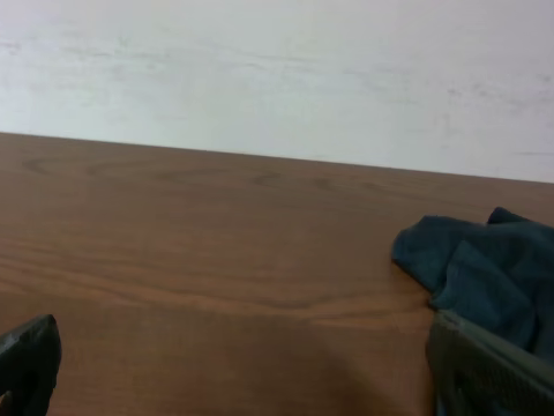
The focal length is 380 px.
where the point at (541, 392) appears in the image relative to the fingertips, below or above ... below
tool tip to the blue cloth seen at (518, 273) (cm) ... 30.5
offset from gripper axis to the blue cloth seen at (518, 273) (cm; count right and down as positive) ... [22.4, 10.2]
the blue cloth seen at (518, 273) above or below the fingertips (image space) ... above
